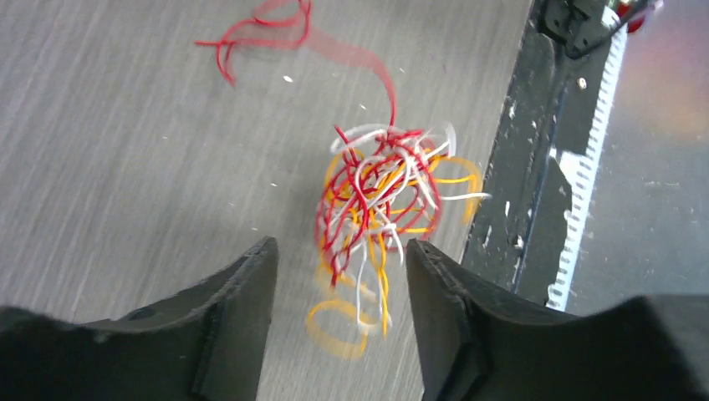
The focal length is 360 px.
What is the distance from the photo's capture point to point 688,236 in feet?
1.37

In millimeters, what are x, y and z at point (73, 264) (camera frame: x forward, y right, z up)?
(222, -174, -39)

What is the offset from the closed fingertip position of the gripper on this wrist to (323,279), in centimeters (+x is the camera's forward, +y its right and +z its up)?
(12.5, -2.1, -4.1)

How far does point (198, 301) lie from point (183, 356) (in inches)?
0.90

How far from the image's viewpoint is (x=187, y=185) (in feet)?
0.81

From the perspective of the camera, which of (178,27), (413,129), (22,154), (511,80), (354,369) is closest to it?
(22,154)

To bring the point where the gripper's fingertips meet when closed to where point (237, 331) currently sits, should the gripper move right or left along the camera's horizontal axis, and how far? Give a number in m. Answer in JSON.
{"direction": "left", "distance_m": 0.026}

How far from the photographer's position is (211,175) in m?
0.25

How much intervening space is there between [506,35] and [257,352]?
35.7 centimetres

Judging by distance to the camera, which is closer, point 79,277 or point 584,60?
point 79,277

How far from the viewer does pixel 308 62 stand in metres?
0.28

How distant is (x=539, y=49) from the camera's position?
1.170 ft

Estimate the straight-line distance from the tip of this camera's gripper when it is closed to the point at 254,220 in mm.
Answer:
130

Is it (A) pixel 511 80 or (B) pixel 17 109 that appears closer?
(B) pixel 17 109

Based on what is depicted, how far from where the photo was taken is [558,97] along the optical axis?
361 mm

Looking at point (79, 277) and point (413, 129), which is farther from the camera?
point (413, 129)

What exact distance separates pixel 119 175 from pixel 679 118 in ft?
1.88

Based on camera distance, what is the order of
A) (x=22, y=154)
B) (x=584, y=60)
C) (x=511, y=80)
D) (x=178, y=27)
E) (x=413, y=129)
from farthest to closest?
(x=584, y=60), (x=511, y=80), (x=413, y=129), (x=178, y=27), (x=22, y=154)

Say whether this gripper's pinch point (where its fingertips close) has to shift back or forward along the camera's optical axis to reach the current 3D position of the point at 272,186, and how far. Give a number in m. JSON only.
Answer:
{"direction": "forward", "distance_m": 0.115}

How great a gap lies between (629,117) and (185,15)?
1.460 feet

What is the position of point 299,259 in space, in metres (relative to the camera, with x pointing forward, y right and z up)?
(0.269, -0.041, -0.043)

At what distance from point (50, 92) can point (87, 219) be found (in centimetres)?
8.2

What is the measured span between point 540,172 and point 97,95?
0.37 meters

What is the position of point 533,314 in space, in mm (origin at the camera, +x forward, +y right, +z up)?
(69, 34, -22)

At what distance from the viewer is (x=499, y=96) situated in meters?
0.34

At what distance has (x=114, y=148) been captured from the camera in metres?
0.23

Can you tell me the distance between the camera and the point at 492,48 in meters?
0.34
